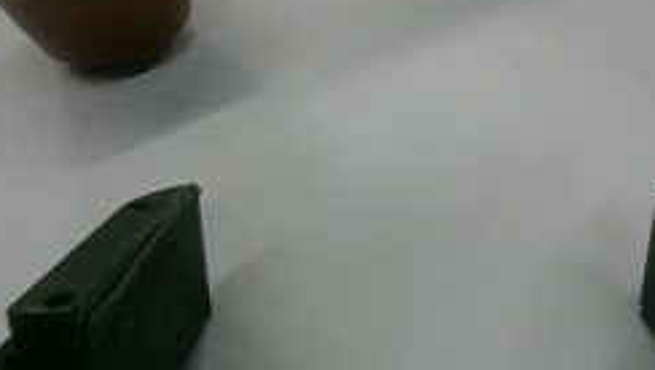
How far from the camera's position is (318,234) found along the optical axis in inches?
4.37

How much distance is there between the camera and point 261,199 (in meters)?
0.117

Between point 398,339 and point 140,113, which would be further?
point 140,113

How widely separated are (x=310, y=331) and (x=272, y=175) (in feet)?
0.118

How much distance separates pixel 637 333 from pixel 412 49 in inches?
3.35

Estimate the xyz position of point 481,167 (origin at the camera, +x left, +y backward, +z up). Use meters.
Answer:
(-0.032, -0.119, 0.004)

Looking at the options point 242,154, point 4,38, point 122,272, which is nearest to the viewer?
point 122,272

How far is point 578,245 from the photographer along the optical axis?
105 millimetres

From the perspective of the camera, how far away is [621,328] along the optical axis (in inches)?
3.72

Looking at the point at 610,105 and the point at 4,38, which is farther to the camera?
the point at 4,38

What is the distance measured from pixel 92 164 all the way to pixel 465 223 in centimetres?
7.8

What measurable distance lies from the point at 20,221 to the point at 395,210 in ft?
0.238

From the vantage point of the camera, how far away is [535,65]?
5.50 inches

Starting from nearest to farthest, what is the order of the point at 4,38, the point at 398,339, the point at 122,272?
the point at 122,272, the point at 398,339, the point at 4,38

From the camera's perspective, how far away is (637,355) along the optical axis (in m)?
0.091

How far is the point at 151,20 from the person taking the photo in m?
0.131

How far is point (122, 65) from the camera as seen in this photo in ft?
0.483

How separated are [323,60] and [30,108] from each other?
6.9 cm

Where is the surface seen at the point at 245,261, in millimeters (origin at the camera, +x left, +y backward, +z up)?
(15, -108, -14)

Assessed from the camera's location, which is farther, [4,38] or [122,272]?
[4,38]

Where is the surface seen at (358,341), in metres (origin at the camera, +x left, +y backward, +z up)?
(-0.005, -0.096, -0.026)

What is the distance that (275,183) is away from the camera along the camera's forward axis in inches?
4.72

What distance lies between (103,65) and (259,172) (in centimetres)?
4.9
